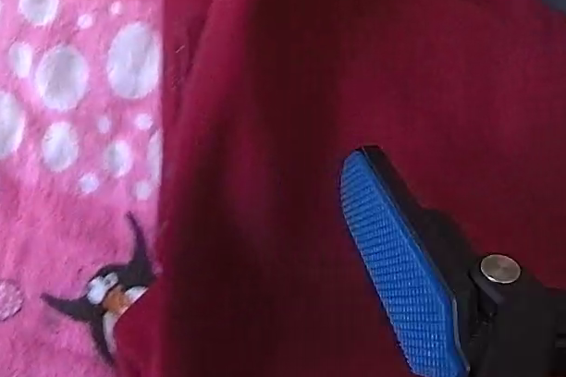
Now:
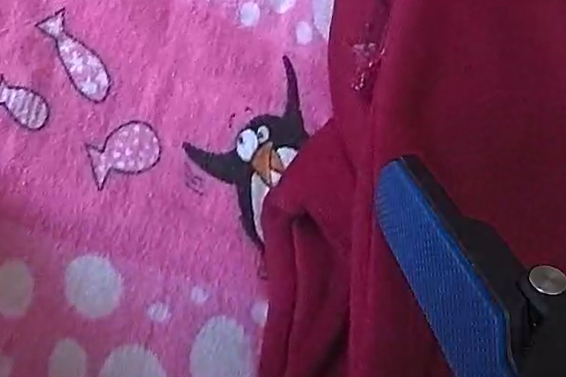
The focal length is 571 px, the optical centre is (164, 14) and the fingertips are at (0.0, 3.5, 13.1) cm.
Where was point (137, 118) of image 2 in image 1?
[2, 278]
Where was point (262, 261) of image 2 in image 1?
out of view
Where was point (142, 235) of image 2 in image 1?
[10, 365]
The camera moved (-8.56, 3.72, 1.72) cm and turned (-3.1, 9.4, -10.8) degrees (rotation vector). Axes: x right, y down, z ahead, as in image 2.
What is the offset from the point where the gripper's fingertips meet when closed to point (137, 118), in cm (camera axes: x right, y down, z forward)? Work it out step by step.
Match in image 1: (2, 278)
Lens distortion: too large to triangulate
Depth by eye ≈ 13.7 cm
Right of the camera = (x - centre x) × depth / focal length = (137 - 164) × 13.7 / 571 = -0.6 cm
Down from the camera = (y - centre y) × depth / focal length = (118 - 14) × 13.7 / 571 = 2.5 cm
From the fingertips = (right, down, depth) - fingertips = (-0.6, 2.5, 13.7) - (0.0, 3.5, 13.1) = (-0.6, -1.0, 0.6) cm
If I closed now, would that point be between the fingertips? maybe
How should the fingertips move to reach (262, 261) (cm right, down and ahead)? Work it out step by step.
Match in image 1: out of view, so can't triangulate
Depth by eye ≈ 13.5 cm
Right of the camera ≈ 2.5 cm
Down from the camera ≈ 6.3 cm
From the fingertips = (right, down, depth) - fingertips = (2.5, 6.3, 13.5) - (0.0, 3.5, 13.1) = (2.5, 2.8, 0.4) cm
If I closed now, would that point be between the fingertips? no
